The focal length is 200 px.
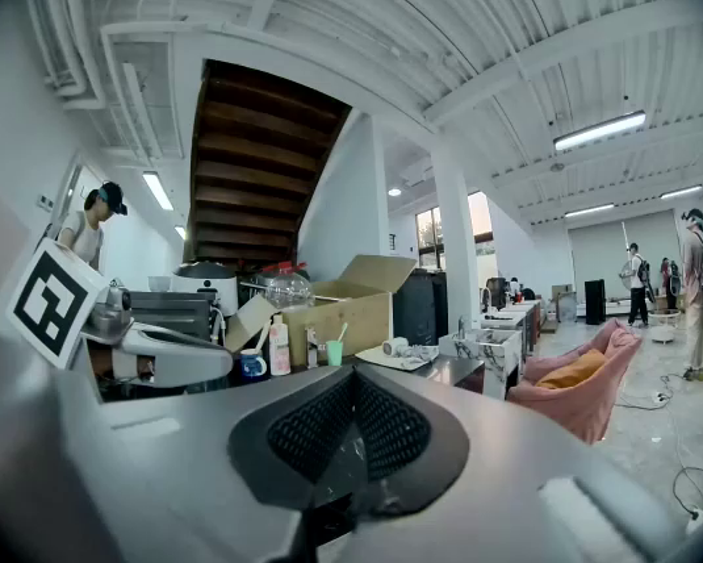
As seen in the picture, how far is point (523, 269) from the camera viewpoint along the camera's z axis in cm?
380.6

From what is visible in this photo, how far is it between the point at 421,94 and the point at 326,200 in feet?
4.678

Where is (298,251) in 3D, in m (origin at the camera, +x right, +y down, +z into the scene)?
(-0.754, -0.419, 2.763)

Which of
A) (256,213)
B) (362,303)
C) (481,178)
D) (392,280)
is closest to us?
(362,303)

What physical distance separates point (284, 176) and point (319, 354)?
1.845 m

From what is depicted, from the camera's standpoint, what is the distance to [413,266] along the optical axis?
106.4cm

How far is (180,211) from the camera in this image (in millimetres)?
2855

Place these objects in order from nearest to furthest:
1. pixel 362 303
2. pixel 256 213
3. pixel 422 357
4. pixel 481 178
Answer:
pixel 422 357 → pixel 362 303 → pixel 256 213 → pixel 481 178

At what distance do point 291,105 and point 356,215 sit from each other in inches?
43.28

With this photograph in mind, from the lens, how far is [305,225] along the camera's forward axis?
2.585 metres

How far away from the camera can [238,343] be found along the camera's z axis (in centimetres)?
66.5

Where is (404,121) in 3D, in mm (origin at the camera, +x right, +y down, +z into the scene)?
(467, -1416, 1418)

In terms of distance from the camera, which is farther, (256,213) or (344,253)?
(256,213)

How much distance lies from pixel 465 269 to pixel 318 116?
1.875 m

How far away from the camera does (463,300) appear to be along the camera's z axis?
1613 millimetres

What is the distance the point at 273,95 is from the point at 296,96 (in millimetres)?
194

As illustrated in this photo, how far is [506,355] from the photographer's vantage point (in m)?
0.922

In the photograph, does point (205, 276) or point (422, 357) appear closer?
point (422, 357)

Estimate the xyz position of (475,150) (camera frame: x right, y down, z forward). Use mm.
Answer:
(1577, -1644, 1963)

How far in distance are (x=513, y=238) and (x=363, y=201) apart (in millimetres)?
4546

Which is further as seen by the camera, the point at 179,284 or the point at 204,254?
the point at 204,254

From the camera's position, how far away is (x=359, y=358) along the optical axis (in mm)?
839

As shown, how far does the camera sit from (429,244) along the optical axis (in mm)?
5160
